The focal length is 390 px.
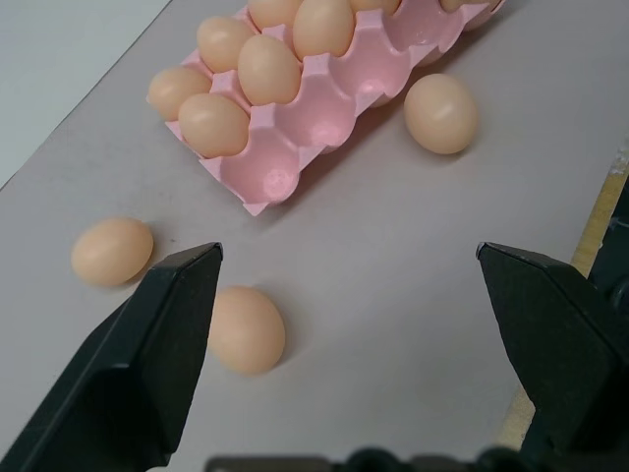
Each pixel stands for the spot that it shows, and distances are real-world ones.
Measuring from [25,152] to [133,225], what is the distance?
0.167m

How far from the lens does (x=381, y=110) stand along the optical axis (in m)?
0.254

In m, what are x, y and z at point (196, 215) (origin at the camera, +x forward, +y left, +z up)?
(0.256, 0.078, 0.015)

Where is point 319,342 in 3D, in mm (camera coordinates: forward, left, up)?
(205, -3, -56)

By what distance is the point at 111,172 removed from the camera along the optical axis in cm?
28.7

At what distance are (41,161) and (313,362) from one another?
0.908ft

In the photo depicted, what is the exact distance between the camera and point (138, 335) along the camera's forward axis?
61mm

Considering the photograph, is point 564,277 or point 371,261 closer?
point 564,277

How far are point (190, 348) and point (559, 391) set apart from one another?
0.071 metres

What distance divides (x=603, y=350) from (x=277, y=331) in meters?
0.150

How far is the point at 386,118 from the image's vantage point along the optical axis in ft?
0.820

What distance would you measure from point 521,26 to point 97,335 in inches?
11.77

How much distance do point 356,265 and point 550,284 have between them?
14.6cm

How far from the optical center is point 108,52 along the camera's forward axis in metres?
0.344

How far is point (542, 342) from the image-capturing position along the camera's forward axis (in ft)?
0.250

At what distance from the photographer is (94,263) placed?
22.2cm

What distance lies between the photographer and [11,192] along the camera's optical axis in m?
0.304

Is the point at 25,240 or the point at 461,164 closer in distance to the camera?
the point at 461,164

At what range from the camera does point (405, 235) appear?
0.711ft

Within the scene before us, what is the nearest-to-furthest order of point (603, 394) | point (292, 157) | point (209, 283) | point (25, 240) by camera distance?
point (603, 394) → point (209, 283) → point (292, 157) → point (25, 240)

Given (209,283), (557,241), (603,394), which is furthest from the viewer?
(557,241)

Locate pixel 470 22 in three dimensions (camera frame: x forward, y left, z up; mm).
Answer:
(236, -97, 134)
